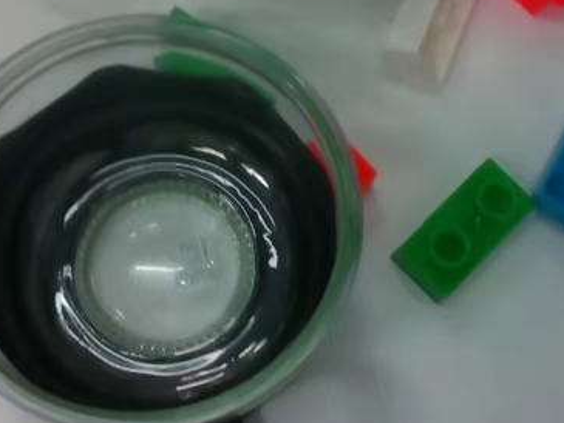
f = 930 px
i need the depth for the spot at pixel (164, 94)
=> In camera coordinates, the spot at pixel (164, 94) has a depth of 7.5 in.
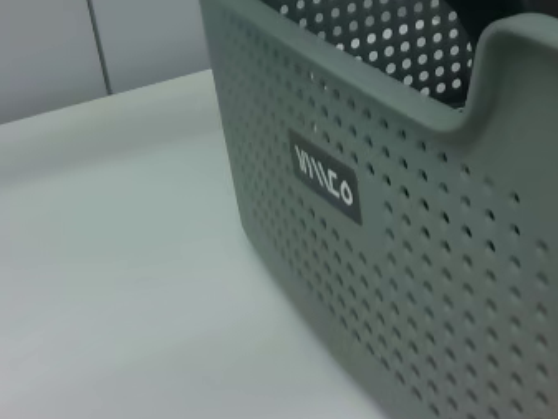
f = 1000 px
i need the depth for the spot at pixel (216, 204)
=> In camera coordinates, the spot at pixel (216, 204) has a depth of 22.3 in.
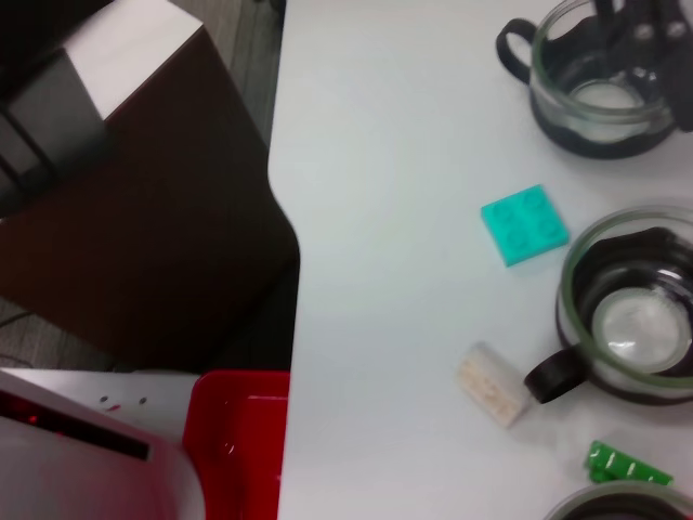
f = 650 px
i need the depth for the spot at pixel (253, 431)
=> In camera coordinates, the spot at pixel (253, 431) has a depth of 35.0 in.
